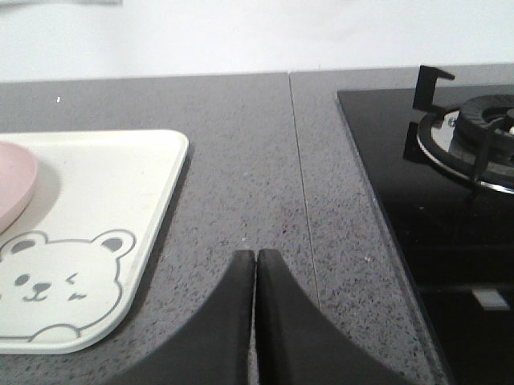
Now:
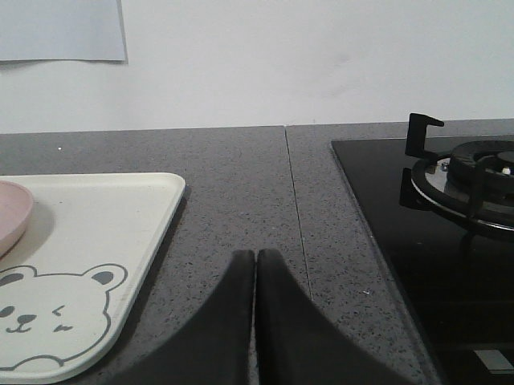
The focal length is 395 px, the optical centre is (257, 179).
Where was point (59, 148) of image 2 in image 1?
[58, 100]
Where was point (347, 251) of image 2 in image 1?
[349, 215]
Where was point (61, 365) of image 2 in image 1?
[78, 334]
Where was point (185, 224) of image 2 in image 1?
[190, 187]
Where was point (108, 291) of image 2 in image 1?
[118, 258]
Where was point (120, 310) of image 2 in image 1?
[130, 279]
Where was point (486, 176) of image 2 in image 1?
[494, 138]
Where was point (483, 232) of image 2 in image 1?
[485, 194]
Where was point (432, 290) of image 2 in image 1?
[431, 258]
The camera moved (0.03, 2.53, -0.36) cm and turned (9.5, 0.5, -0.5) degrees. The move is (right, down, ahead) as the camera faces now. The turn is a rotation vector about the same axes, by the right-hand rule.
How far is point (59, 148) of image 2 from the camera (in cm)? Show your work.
Match in image 1: (58, 100)
Lens distortion: small
Without the rotation = (58, 100) rotated by (-9.5, -0.5, 0.5) degrees = (58, 165)
Disparity in y = 165 - 148 = 17 px
Pixels from centre = 165 - 179 = -14 px
Depth = (focal length · move down - pixels from centre · move ahead) / disparity = (395 · 2.53 - (-14) · (-0.36)) / 17 = (999.35 - 5.04) / 17 = 994.31 / 17 = 58.5 cm
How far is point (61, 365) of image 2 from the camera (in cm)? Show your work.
Match in image 1: (78, 334)
Lens distortion: small
Without the rotation = (78, 334) rotated by (-9.5, -0.5, 0.5) degrees = (57, 415)
Disparity in y = 415 - 365 = 50 px
Pixels from centre = 415 - 179 = 236 px
Depth = (focal length · move down - pixels from centre · move ahead) / disparity = (395 · 2.53 - 236 · (-0.36)) / 50 = (999.35 - (-84.96)) / 50 = 1084.31 / 50 = 21.7 cm
